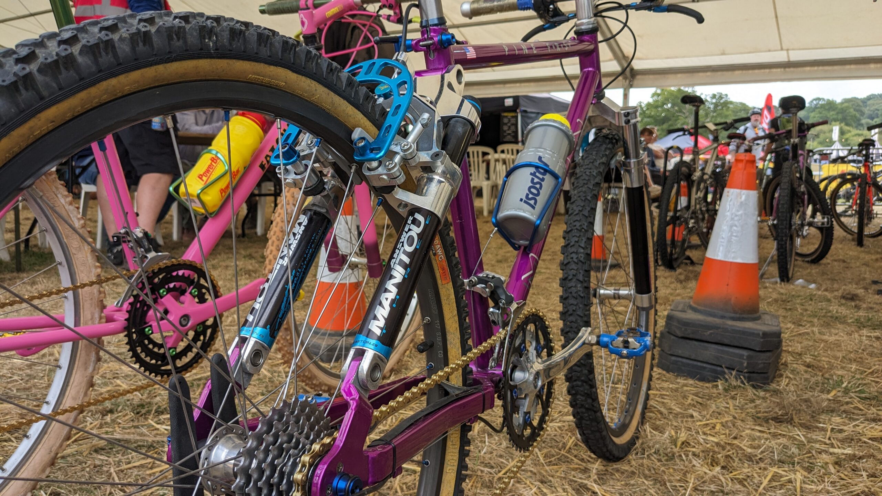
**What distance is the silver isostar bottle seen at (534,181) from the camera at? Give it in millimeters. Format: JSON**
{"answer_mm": 1260}

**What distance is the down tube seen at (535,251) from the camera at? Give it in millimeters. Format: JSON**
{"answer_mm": 1309}

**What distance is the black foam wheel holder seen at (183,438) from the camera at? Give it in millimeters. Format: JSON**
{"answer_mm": 799}

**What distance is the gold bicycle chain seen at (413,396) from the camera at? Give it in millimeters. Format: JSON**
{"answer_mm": 981}

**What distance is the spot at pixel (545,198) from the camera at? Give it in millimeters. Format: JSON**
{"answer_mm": 1258}

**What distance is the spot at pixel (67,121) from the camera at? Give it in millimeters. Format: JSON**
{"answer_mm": 656}

